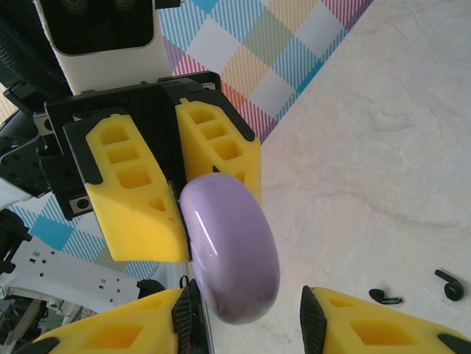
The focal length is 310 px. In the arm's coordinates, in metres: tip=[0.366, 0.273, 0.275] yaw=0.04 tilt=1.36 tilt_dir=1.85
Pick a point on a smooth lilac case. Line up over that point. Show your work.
Smooth lilac case: pixel (236, 265)
Going straight down, the gripper lands at: (244, 303)
Gap right in the picture ≈ 0.010 m (measured in the arm's xy plane; from this camera angle, the point appears left of the landing spot)
Gap up in the picture ≈ 0.005 m
Picture right, in the arm's axes = (cos(yaw), sin(yaw)) = (cos(0.04), sin(0.04)) = (0.999, 0.040)
Picture up, in the arm's axes = (-sin(yaw), cos(yaw)) = (-0.040, 0.999)
Move = gap right × picture right + gap up × picture up = 0.010 × (0.999, 0.040) + 0.005 × (-0.040, 0.999) = (0.010, 0.005) m
New position = tip + move = (0.366, 0.273) + (0.010, 0.005) = (0.376, 0.278) m
Distance to move = √(0.010² + 0.005²) = 0.011 m
Lined up to begin with (within 0.02 m)? 0.011 < 0.02, so yes
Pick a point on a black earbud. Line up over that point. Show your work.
Black earbud: pixel (454, 288)
Going straight down, the gripper lands at: (244, 303)
Gap right in the picture ≈ 0.004 m
Gap up in the picture ≈ 0.091 m
Picture right, in the arm's axes = (cos(yaw), sin(yaw)) = (cos(0.04), sin(0.04)) = (0.999, 0.040)
Picture up, in the arm's axes = (-sin(yaw), cos(yaw)) = (-0.040, 0.999)
Move = gap right × picture right + gap up × picture up = 0.004 × (0.999, 0.040) + 0.091 × (-0.040, 0.999) = (0.000, 0.091) m
New position = tip + move = (0.366, 0.273) + (0.000, 0.091) = (0.366, 0.364) m
Distance to move = √(0.000² + 0.091²) = 0.091 m
Lined up to begin with (within 0.02 m)? 0.091 ≥ 0.02, so no
